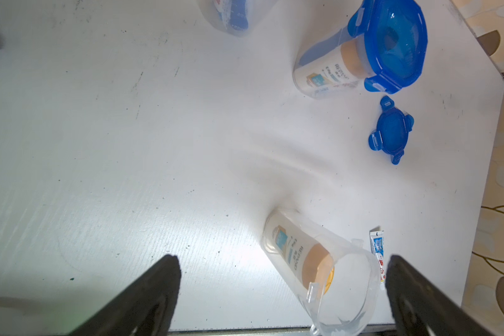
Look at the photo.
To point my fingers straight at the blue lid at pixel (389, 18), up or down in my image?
up
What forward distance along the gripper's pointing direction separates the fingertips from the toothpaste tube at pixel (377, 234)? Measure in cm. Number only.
23
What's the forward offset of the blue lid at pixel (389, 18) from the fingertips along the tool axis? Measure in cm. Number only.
18
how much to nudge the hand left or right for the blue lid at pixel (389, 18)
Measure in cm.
right 11
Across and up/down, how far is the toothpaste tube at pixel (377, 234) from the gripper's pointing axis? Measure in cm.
right 18, down 24
